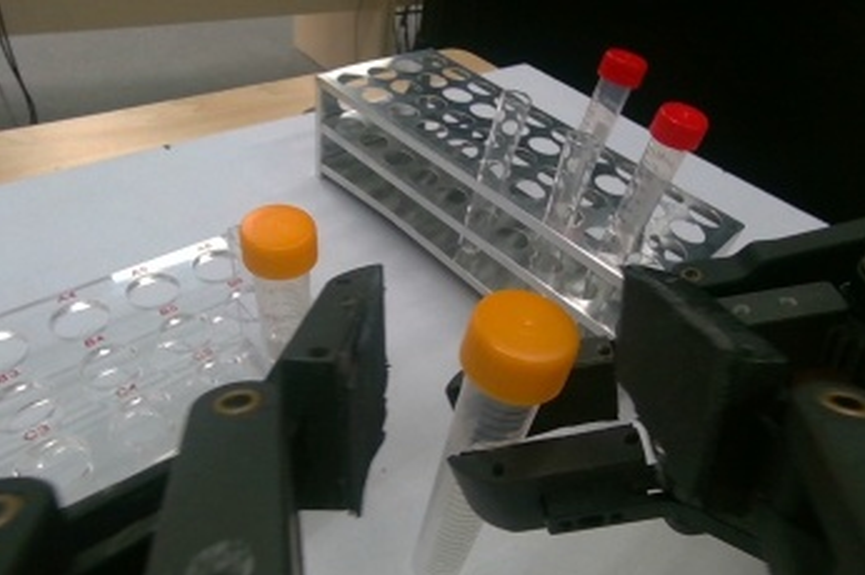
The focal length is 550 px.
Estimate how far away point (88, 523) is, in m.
0.06
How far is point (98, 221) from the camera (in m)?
0.31
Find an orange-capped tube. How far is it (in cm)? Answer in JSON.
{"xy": [518, 351], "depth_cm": 9.5}
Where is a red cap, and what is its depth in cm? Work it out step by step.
Location: (681, 121)
Opposite edges: (659, 115), (701, 137)
Apparent size = √((701 - 659)² + (137 - 115)²) = 47 px
Actual size ≈ 1.9 cm
Depth = focal length × actual size / apparent size = 550 × 1.9 / 47 = 22.2 cm
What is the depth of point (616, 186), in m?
0.29
